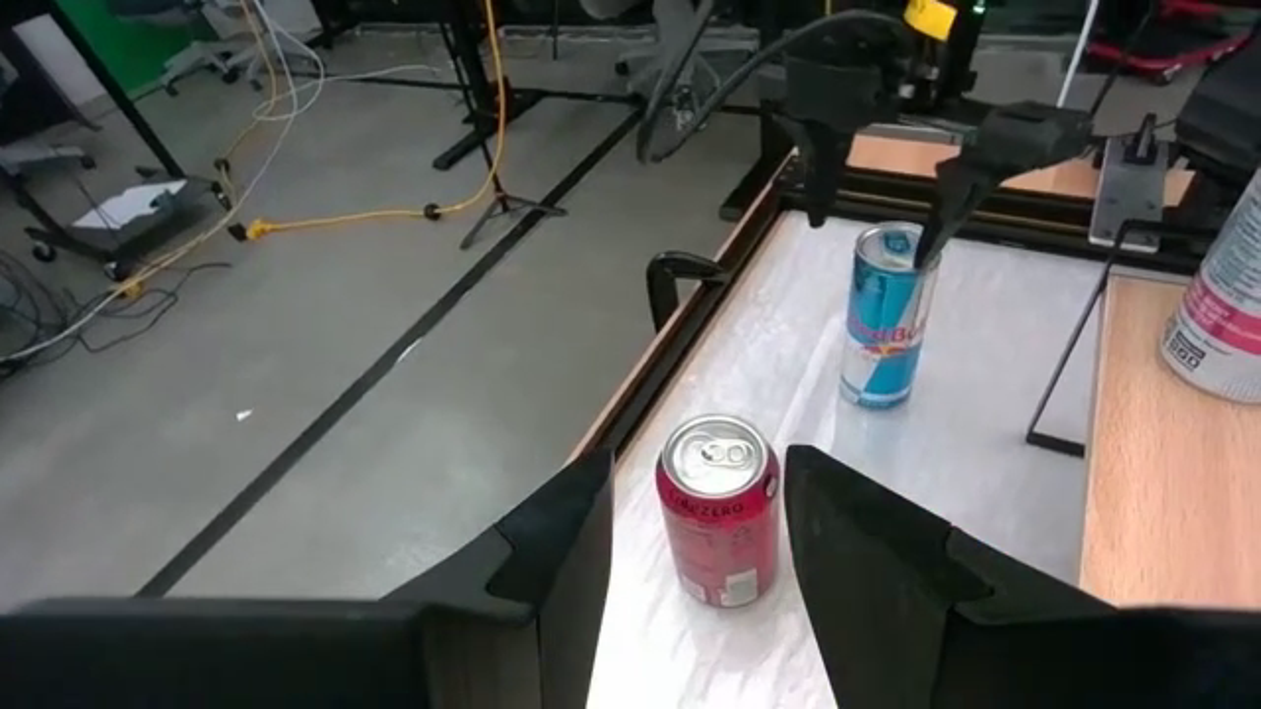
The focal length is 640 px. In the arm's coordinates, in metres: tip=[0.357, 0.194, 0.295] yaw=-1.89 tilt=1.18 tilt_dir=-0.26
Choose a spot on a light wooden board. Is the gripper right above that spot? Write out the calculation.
Light wooden board: at (1171, 550)
Where the gripper would land: below the picture
Error right in the picture ~ 0.167 m
Error up in the picture ~ 0.057 m
Picture right, in the arm's axes = (cos(yaw), sin(yaw)) = (cos(-1.89), sin(-1.89)) = (-0.314, -0.949)
Picture up, in the arm's axes = (-sin(yaw), cos(yaw)) = (0.949, -0.314)
Move = error right * picture right + error up * picture up = 0.167 * (-0.314, -0.949) + 0.057 * (0.949, -0.314) = (0.002, -0.176) m
New position = tip + move = (0.357, 0.194) + (0.002, -0.176) = (0.359, 0.018) m
Distance to move = sqrt(0.002**2 + (-0.176)**2) = 0.176 m
Lined up (within 0.02 m)? 0.176 >= 0.02, so no
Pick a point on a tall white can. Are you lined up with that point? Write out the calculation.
Tall white can: at (1210, 343)
Where the gripper would land: below the picture
Error right in the picture ~ 0.215 m
Error up in the picture ~ 0.132 m
Picture right, in the arm's axes = (cos(yaw), sin(yaw)) = (cos(-1.89), sin(-1.89)) = (-0.314, -0.949)
Picture up, in the arm's axes = (-sin(yaw), cos(yaw)) = (0.949, -0.314)
Move = error right * picture right + error up * picture up = 0.215 * (-0.314, -0.949) + 0.132 * (0.949, -0.314) = (0.058, -0.245) m
New position = tip + move = (0.357, 0.194) + (0.058, -0.245) = (0.415, -0.051) m
Distance to move = sqrt(0.058**2 + (-0.245)**2) = 0.252 m
Lined up (within 0.02 m)? 0.252 >= 0.02, so no
